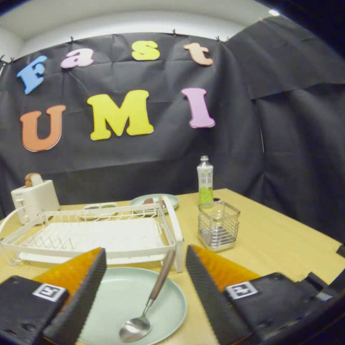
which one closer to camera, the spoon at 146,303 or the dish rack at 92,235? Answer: the spoon
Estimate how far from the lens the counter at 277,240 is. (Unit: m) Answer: It's 0.310 m away.
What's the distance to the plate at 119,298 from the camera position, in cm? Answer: Roughly 17.4 cm.
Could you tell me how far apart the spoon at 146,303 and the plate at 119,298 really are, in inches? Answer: ~2.0 in
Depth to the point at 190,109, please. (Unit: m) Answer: That's 0.903 m.
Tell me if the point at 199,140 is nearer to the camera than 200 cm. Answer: Yes
